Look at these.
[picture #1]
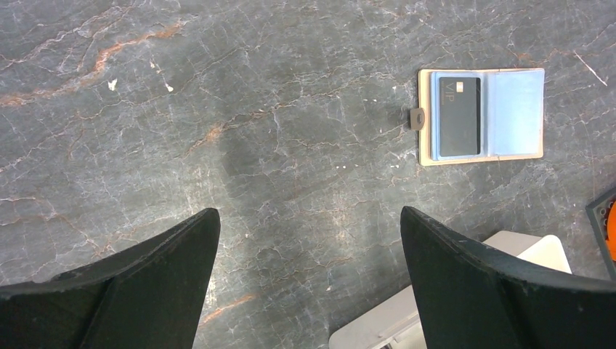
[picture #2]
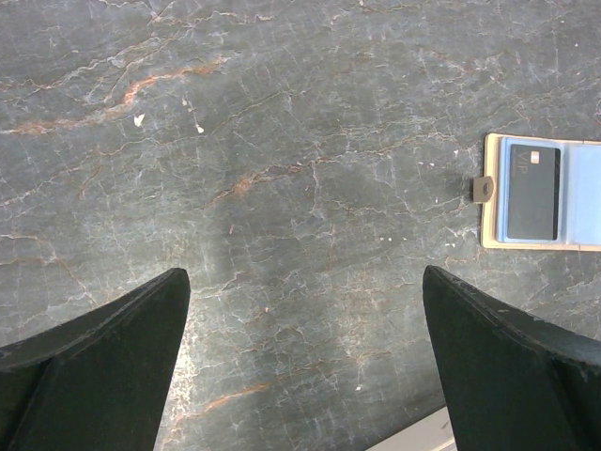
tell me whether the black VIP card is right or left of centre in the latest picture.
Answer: right
